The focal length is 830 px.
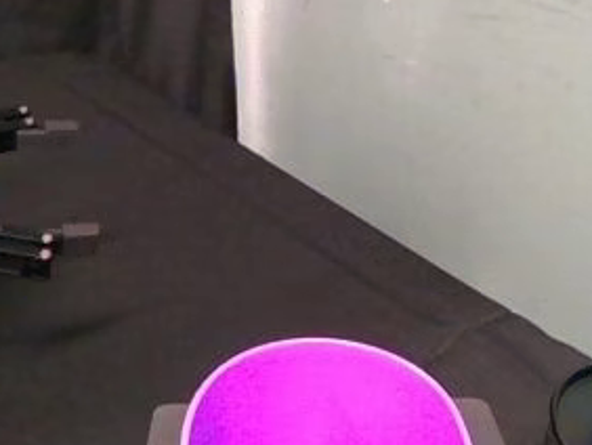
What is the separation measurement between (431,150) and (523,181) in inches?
5.02

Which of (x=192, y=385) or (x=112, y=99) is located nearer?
(x=192, y=385)

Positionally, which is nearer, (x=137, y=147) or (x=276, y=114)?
(x=137, y=147)

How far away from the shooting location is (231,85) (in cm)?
109.4

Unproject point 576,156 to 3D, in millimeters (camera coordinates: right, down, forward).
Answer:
(276, -66, 825)

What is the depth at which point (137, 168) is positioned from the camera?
690 mm

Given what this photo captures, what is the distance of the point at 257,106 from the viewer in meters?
1.20

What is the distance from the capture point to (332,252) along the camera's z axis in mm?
600

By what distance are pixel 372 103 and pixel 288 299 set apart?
52.0 cm

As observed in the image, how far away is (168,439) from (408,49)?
33.10 inches

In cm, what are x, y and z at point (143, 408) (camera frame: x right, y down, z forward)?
(-8.2, 10.0, 45.0)

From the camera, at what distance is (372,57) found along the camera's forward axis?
99.4 cm

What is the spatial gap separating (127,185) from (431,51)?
420 millimetres

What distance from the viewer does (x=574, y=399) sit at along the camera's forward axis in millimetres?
343

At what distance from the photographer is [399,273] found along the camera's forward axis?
58.1 cm

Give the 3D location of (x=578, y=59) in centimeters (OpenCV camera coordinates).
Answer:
(26.8, -15.6, 78.8)

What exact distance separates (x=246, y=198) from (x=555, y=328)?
1.410ft

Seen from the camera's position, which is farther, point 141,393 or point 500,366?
point 500,366

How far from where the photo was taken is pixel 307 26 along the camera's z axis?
1062mm

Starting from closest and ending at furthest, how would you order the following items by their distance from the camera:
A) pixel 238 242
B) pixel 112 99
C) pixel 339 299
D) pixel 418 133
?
pixel 339 299
pixel 238 242
pixel 112 99
pixel 418 133

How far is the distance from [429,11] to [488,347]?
0.50 m

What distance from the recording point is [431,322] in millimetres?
535

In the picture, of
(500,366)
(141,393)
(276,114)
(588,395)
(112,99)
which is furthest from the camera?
(276,114)
